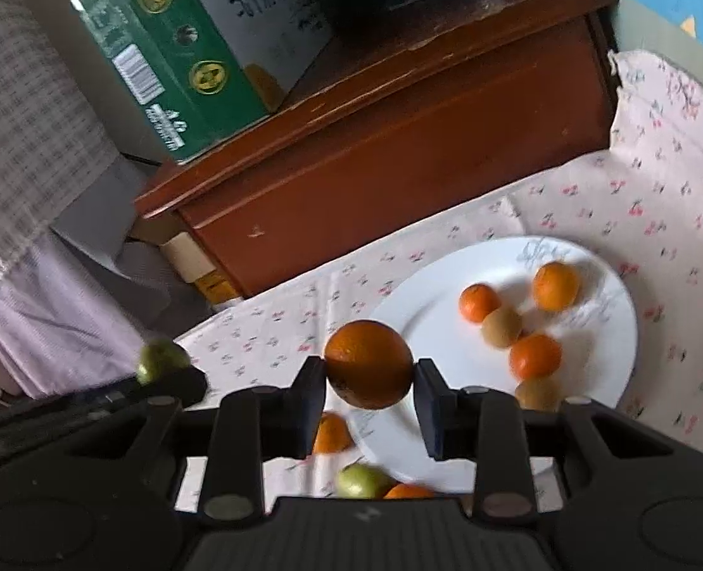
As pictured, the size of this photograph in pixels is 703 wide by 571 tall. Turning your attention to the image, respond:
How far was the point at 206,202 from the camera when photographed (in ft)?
1.469

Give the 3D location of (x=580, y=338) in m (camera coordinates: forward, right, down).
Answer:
(0.273, 0.145, 0.036)

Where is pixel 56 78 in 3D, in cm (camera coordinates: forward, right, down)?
(58.9, -47.6, -32.0)

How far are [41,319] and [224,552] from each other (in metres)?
0.707

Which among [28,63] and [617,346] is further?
[28,63]

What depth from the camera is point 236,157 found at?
1.310ft

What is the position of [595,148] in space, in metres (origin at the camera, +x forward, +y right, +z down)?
(0.395, 0.234, -0.129)

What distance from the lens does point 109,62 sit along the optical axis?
0.354m

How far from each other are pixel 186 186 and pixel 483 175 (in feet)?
0.923

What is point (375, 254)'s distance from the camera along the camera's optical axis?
1.502 ft

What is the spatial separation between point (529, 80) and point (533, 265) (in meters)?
0.164

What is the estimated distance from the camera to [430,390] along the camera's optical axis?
11.1 centimetres

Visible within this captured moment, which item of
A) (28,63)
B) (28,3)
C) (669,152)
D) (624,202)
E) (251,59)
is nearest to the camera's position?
(669,152)

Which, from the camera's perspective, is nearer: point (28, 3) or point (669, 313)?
point (669, 313)

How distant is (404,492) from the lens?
24.5 centimetres

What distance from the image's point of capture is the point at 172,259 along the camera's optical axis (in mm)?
656

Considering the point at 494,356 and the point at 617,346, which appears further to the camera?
the point at 494,356

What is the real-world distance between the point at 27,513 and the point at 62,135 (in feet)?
2.317

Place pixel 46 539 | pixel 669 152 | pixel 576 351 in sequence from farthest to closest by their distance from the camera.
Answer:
pixel 669 152 > pixel 576 351 > pixel 46 539

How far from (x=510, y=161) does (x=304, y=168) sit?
0.191 meters

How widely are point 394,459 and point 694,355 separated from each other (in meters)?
0.195

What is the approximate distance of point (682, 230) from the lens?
28.5 cm

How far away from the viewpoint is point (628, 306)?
25.9cm
